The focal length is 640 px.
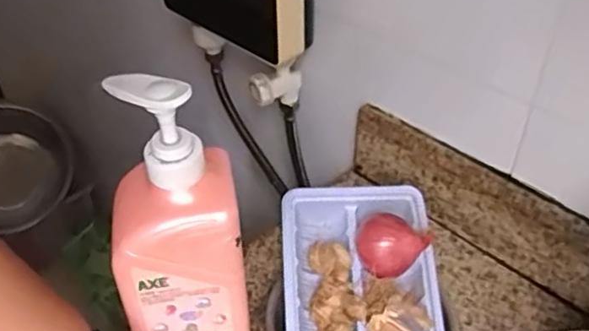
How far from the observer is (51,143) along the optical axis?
140.2 centimetres

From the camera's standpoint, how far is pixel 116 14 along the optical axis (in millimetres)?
1329

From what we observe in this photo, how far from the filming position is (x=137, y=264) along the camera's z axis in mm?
384

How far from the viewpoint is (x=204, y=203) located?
37.8 cm

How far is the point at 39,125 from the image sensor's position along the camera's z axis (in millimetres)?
1366

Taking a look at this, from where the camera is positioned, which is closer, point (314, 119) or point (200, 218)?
point (200, 218)

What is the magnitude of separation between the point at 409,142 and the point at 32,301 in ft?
1.272

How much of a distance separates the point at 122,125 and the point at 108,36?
20.5 centimetres

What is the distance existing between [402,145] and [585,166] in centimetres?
16.0

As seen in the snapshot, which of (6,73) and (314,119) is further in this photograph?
(6,73)

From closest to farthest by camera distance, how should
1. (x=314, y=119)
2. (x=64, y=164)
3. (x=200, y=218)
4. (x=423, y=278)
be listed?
(x=200, y=218), (x=423, y=278), (x=314, y=119), (x=64, y=164)

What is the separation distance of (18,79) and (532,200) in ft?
4.343

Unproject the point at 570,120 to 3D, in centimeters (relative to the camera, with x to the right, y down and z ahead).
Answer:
(21.3, -3.5, 52.2)

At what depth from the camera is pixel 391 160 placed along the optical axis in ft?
2.125

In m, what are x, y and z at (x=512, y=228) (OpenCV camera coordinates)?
(0.188, 0.055, 0.580)

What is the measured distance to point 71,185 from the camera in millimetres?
1422

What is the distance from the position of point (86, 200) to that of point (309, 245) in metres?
0.989

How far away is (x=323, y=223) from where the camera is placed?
0.567 m

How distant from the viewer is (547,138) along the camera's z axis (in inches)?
21.24

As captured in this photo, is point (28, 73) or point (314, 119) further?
point (28, 73)

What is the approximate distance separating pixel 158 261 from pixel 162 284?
0.081 feet

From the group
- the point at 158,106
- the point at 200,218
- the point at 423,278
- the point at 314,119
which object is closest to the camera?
the point at 158,106

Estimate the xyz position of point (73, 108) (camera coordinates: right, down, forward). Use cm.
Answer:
(-53.1, -13.7, 148.5)
